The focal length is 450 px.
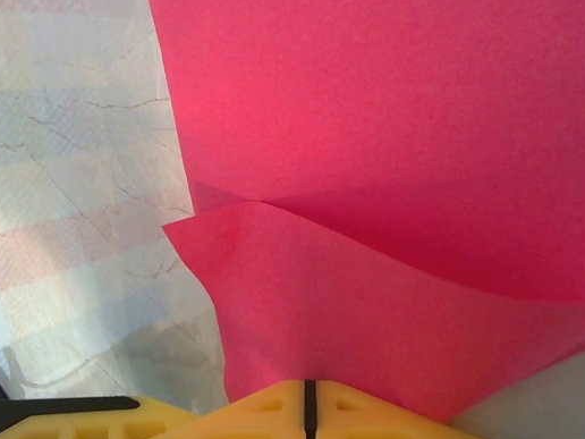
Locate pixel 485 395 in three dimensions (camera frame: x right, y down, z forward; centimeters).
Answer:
(2.9, 2.7, 6.5)

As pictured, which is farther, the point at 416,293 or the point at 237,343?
the point at 237,343

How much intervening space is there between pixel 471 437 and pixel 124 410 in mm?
89

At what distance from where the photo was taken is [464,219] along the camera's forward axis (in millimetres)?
61

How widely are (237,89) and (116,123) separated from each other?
0.050 meters

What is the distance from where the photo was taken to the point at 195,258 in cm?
10.7

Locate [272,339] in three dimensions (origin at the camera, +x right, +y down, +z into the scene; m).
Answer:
(-0.004, 0.026, 0.095)

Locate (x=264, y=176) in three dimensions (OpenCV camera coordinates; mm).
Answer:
(-5, -8, 86)

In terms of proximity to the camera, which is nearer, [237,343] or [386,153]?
[386,153]

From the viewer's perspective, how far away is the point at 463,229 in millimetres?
61

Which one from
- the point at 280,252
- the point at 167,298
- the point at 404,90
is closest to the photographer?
the point at 404,90

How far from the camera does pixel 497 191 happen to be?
5.7 cm

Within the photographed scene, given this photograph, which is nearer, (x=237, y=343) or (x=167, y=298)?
(x=237, y=343)

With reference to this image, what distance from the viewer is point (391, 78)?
63mm

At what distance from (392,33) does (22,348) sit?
0.295 metres

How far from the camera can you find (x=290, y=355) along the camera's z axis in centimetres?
9.3

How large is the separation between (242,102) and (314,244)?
3.0 centimetres

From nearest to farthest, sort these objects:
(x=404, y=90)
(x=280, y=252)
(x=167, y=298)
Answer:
(x=404, y=90), (x=280, y=252), (x=167, y=298)

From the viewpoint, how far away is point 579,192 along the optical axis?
0.166 ft

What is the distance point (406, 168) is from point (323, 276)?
1.03 inches

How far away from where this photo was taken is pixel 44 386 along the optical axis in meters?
0.260

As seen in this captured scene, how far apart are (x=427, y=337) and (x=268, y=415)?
0.095 feet

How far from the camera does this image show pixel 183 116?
9.8 centimetres
